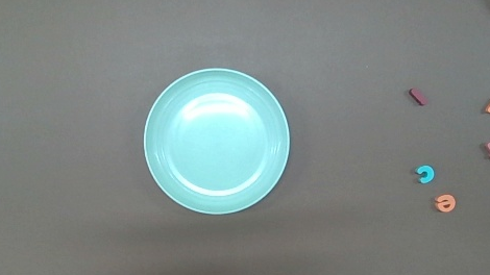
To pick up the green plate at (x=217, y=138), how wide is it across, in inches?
7.7 in

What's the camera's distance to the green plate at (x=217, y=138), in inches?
The camera is 22.2 in from the green plate at (x=217, y=138).

